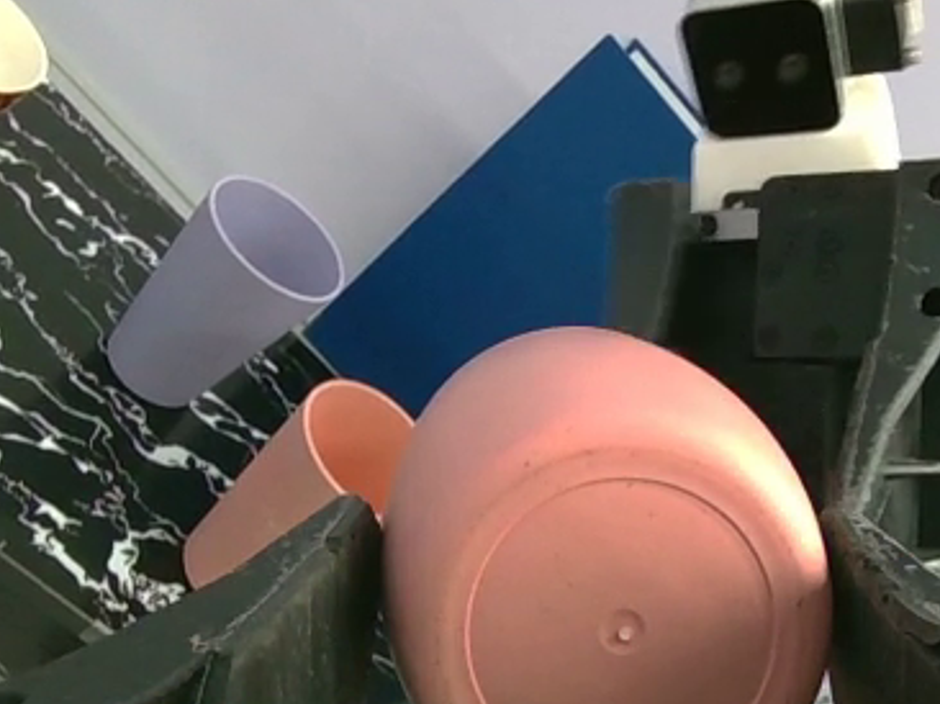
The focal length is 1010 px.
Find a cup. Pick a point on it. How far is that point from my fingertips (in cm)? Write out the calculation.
Where the fingertips would meet: pixel (607, 527), depth ≈ 14.9 cm
Cup: pixel (214, 322), depth ≈ 54.4 cm
Ahead = object depth - fingertip depth = 54.4 - 14.9 = 39.5 cm
Right of the fingertips ≈ -21.9 cm
Down from the fingertips ≈ -6.0 cm
Straight-line distance = √(ahead² + right² + down²) = √(39.5² + (-21.9)² + (-6.0)²) = 45.6 cm
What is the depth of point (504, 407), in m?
0.128
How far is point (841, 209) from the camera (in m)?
0.255
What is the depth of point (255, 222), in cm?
57.8
